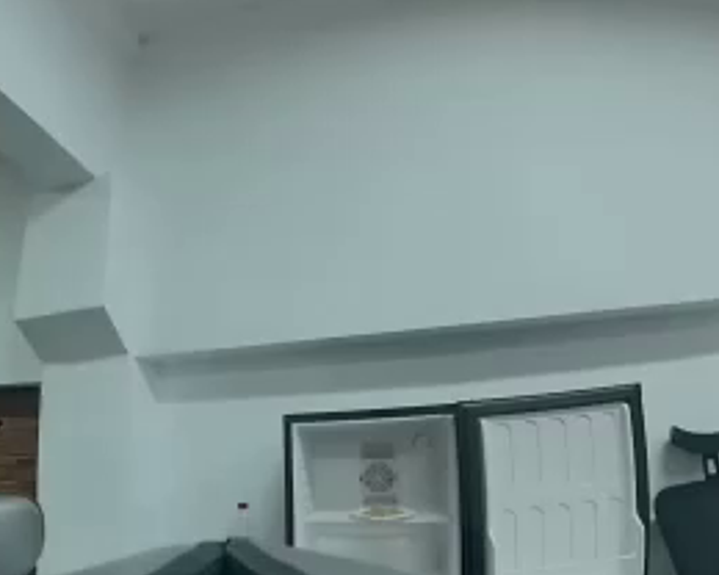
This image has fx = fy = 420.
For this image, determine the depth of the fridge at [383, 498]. 103.4 cm
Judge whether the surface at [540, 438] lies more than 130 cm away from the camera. no
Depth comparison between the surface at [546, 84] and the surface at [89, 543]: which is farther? the surface at [546, 84]
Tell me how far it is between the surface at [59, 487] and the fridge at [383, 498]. 103.2 cm
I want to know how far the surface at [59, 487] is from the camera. 101.6 cm
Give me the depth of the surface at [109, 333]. 113.2 cm
